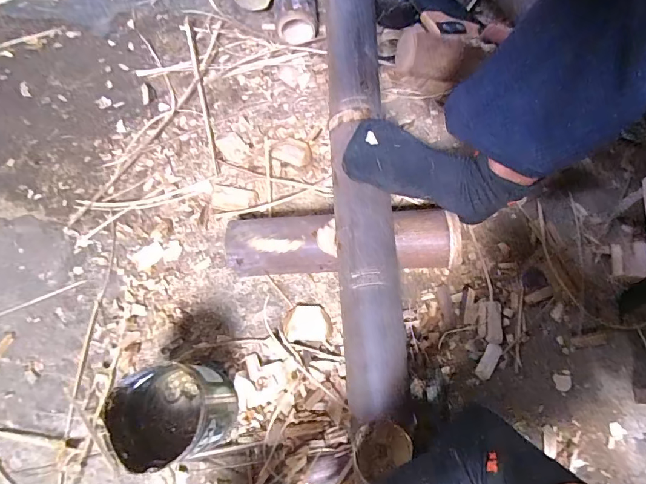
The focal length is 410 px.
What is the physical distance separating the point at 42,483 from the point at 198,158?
0.46 m

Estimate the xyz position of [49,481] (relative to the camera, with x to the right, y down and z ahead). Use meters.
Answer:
(-0.319, 0.282, 0.516)

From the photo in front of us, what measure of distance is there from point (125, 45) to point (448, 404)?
764 mm

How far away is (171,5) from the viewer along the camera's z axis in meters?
0.75

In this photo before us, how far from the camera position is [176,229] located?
0.61 metres

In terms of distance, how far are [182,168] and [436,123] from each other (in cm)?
40.0

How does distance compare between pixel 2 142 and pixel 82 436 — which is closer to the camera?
pixel 82 436

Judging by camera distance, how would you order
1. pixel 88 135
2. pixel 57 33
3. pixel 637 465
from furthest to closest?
1. pixel 57 33
2. pixel 88 135
3. pixel 637 465

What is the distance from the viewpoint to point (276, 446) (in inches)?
19.65

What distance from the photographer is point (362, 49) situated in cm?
54.2

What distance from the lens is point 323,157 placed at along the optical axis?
63.6cm

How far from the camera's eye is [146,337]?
1.865 feet

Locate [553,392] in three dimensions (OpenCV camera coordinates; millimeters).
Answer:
(294, 193, 501)

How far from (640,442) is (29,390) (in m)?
0.76

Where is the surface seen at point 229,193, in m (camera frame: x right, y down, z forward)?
(-0.135, -0.071, 0.619)

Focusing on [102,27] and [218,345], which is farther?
[102,27]

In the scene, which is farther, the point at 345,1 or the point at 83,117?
the point at 83,117

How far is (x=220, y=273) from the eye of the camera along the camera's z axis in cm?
58.9

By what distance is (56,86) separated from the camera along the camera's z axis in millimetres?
718

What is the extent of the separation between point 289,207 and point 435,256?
0.23 meters

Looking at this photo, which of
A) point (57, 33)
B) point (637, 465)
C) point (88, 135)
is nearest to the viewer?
point (637, 465)

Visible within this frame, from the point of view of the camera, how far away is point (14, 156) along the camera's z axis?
0.68 m

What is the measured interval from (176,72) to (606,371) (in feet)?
2.56
